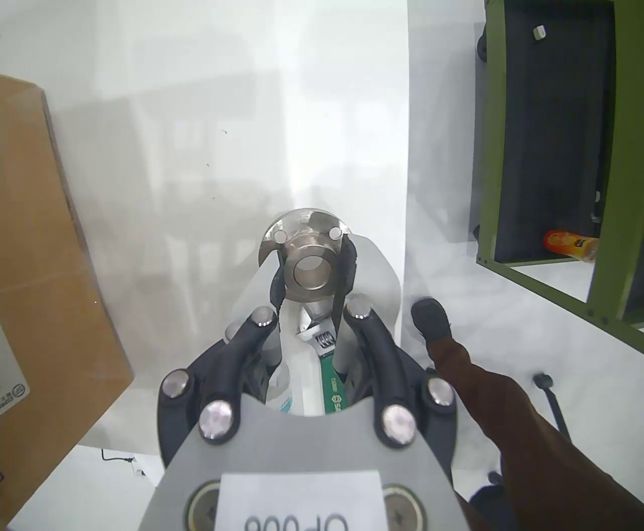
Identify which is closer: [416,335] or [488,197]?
[488,197]

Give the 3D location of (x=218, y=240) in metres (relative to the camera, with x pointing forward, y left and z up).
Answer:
(0.166, 0.064, 0.013)

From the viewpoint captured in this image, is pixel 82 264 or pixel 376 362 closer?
pixel 376 362

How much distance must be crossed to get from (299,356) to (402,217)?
0.129 meters

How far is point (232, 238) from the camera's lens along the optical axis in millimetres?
165

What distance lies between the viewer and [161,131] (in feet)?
0.481

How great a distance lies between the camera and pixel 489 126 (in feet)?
1.800

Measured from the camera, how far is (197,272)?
174 millimetres

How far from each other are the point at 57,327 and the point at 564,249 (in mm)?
915

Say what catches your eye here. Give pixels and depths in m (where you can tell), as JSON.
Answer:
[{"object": "green-handled wrench", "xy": [328, 367]}, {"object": "round shiny metal flange", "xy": [296, 227], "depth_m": 0.129}]

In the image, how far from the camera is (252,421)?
0.059 m

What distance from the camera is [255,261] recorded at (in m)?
0.169

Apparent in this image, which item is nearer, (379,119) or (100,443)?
(379,119)

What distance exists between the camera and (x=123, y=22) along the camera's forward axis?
0.128m

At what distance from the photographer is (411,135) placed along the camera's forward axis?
66.3cm

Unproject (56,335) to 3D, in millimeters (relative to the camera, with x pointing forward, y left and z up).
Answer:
(148, 165, -49)

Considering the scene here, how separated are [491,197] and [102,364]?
764 millimetres

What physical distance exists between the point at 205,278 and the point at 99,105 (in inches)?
5.11
